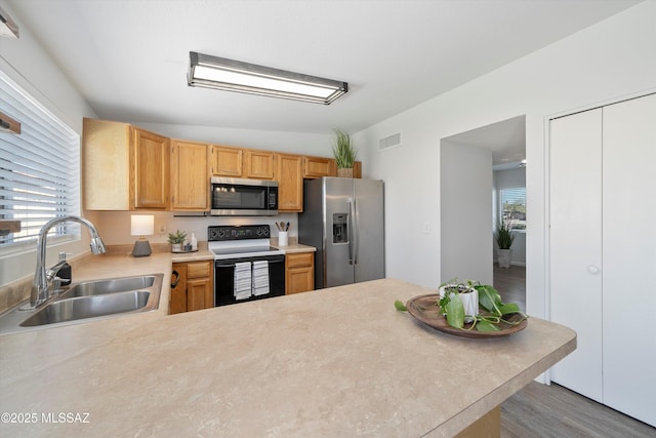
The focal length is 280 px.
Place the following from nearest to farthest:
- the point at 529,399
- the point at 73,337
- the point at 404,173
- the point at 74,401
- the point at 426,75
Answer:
the point at 74,401 → the point at 73,337 → the point at 529,399 → the point at 426,75 → the point at 404,173

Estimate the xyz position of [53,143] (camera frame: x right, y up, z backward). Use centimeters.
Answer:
(-202, 56, -204)

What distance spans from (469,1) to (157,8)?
5.70 feet

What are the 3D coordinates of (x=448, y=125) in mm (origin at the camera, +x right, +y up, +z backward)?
(1181, 914, -2705)

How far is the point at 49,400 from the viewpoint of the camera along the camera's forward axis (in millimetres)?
575

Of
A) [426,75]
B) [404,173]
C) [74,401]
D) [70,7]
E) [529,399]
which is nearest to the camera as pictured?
[74,401]

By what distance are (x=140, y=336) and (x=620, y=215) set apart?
8.38ft

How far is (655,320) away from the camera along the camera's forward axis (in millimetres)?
1570

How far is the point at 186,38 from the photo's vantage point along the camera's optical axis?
1792mm

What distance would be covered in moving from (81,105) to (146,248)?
1449 millimetres

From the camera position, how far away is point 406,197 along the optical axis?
3211 millimetres

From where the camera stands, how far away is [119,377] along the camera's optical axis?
0.65 meters

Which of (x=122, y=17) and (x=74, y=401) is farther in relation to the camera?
(x=122, y=17)

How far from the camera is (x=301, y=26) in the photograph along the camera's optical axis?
172 centimetres

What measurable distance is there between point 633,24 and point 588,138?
0.65 metres

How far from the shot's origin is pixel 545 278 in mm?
2035

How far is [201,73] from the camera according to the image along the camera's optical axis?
2.11m

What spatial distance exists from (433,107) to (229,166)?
2.37 metres

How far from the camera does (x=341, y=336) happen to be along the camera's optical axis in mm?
866

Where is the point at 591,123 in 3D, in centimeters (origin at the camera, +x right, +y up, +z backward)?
(172, 62, -180)

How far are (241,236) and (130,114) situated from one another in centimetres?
182

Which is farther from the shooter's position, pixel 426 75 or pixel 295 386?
pixel 426 75

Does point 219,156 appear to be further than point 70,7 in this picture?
Yes
